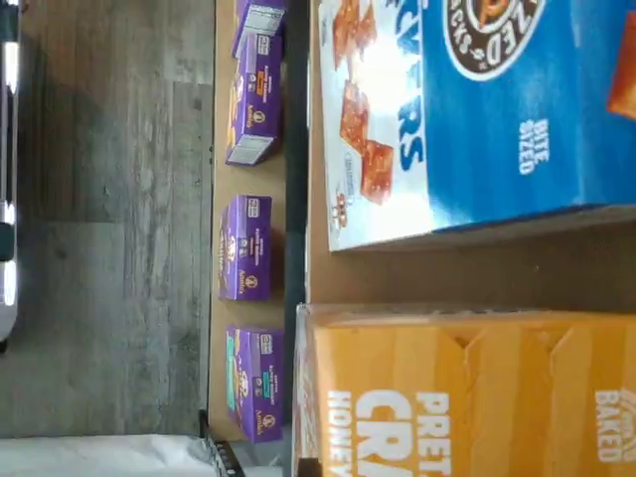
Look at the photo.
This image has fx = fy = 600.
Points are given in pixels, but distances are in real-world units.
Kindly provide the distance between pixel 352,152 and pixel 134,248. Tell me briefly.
The estimated distance from pixel 134,248 to pixel 352,152 is 31.1 inches.
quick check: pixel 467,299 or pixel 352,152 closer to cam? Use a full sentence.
Looking at pixel 467,299 and pixel 352,152, what sits nearer the lens is pixel 352,152.
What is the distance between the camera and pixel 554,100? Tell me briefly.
The camera sees pixel 554,100 at a depth of 5.8 inches.
